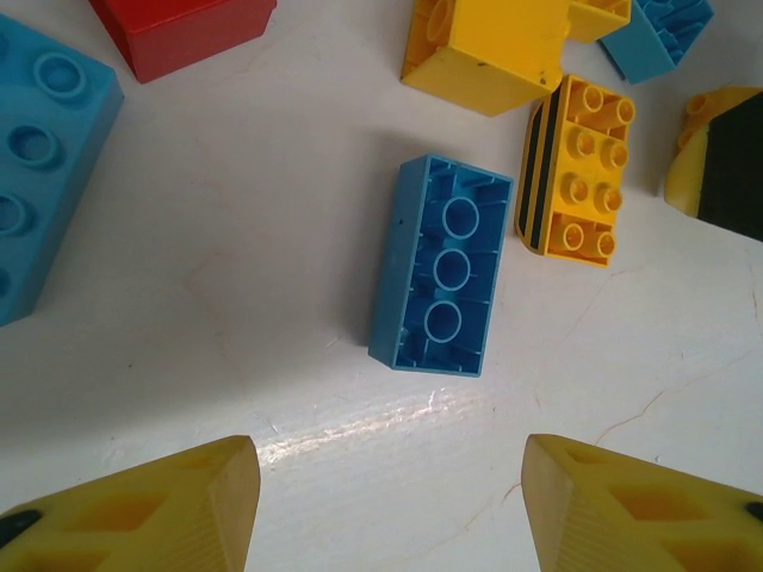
**Question:** Image-space vertical direction needed to move the blue brick near (448, 219) onto the yellow brick near (485, 56): up or down?
**Answer:** up

**Question:** Can you tell me if the blue brick near (448, 219) is too wide for a gripper that opens to 1.5 cm?
**Answer:** yep

